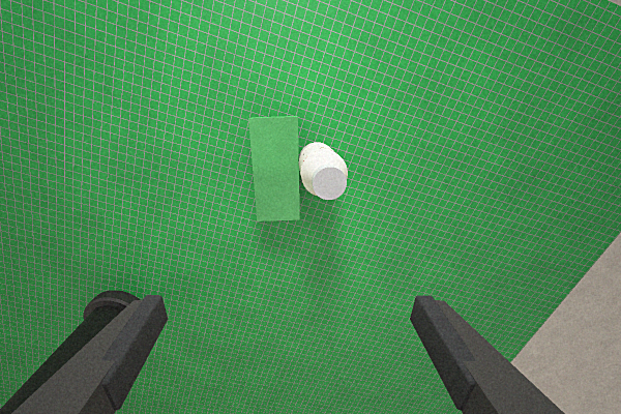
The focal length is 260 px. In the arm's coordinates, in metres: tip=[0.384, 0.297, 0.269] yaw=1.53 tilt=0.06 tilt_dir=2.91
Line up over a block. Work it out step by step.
Block: pixel (275, 167)
Where the gripper would land: (287, 167)
Error right in the image: about -0.013 m
Error up in the image: about 0.000 m
Image right, in the arm's axes = (cos(yaw), sin(yaw)) = (cos(1.53), sin(1.53)) = (0.041, 0.999)
Image up, in the arm's axes = (-sin(yaw), cos(yaw)) = (-0.999, 0.041)
Move = error right * image right + error up * image up = -0.013 * (0.041, 0.999) + 0.000 * (-0.999, 0.041) = (-0.001, -0.013) m
Goal = tip + move = (0.384, 0.297) + (-0.001, -0.013) = (0.383, 0.284) m
Length of the move = sqrt((-0.001)^2 + (-0.013)^2) = 0.013 m
Lined up already (within 0.02 m)? 0.013 < 0.02, so yes
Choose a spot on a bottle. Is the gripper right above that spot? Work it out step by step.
Bottle: pixel (326, 173)
Where the gripper would land: (287, 167)
Error right in the image: about 0.034 m
Error up in the image: about 0.010 m (measured parallel to the ground, though from here the point appears below the landing spot)
Image right, in the arm's axes = (cos(yaw), sin(yaw)) = (cos(1.53), sin(1.53)) = (0.041, 0.999)
Image up, in the arm's axes = (-sin(yaw), cos(yaw)) = (-0.999, 0.041)
Move = error right * image right + error up * image up = 0.034 * (0.041, 0.999) + 0.010 * (-0.999, 0.041) = (-0.009, 0.034) m
Goal = tip + move = (0.384, 0.297) + (-0.009, 0.034) = (0.375, 0.331) m
Length of the move = sqrt((-0.009)^2 + 0.034^2) = 0.035 m
Lined up (within 0.02 m)? 0.035 >= 0.02, so no
